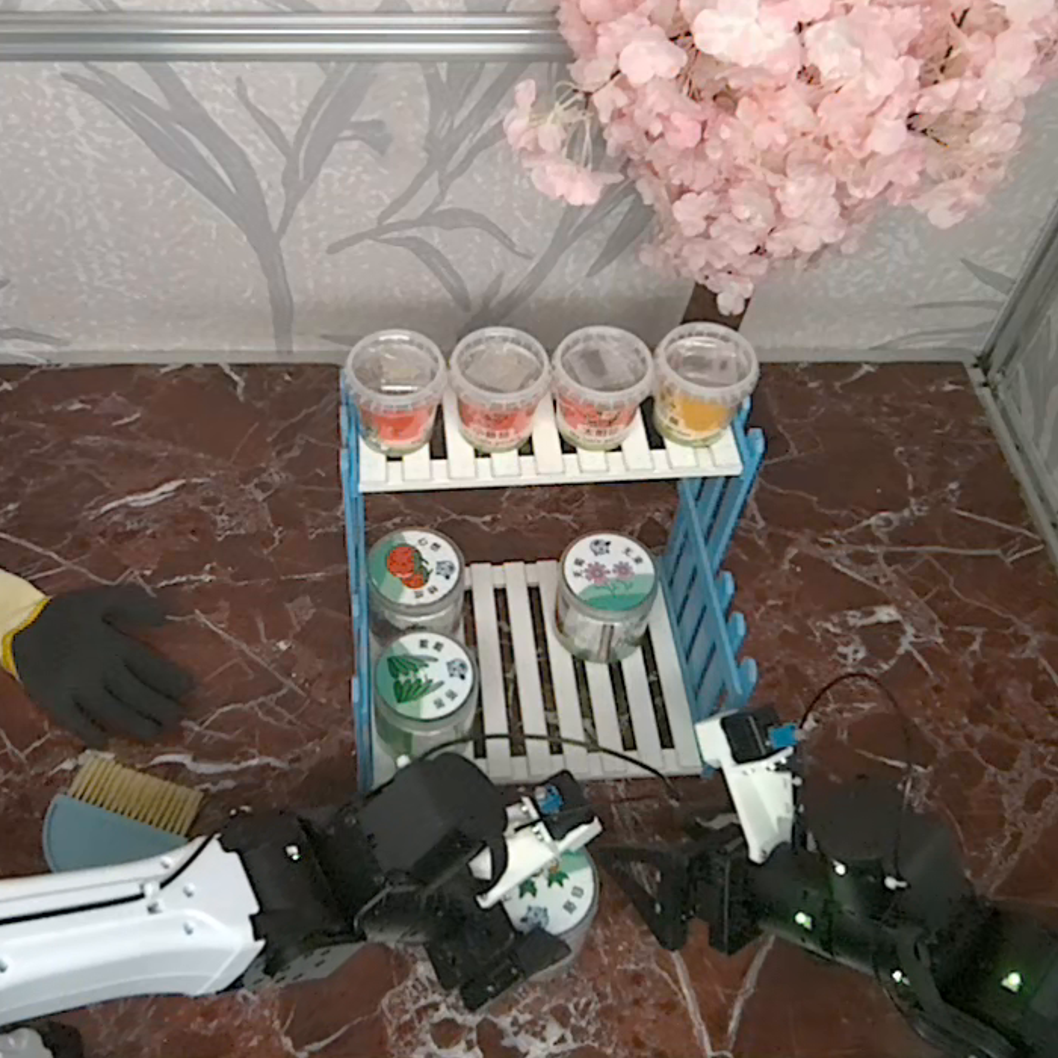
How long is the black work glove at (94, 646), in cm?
23.8
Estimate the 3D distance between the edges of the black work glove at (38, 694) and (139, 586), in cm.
13.2
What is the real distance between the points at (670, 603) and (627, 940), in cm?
29.5
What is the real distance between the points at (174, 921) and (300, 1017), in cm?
33.9
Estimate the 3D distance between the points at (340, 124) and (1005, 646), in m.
0.78
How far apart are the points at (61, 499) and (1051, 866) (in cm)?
93.6
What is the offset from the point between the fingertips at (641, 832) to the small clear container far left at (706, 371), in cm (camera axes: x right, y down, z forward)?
3.8, -32.6, -3.1
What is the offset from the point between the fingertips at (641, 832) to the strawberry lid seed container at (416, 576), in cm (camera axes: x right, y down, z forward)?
-16.1, -16.7, 13.8
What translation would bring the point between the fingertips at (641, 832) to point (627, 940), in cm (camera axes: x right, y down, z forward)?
-0.1, 9.9, 4.9
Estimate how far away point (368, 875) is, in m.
0.61
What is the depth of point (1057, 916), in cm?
85.9
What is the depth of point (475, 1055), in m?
0.79
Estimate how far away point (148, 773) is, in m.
0.93
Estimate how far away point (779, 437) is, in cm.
116.3
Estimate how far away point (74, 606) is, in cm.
102.4
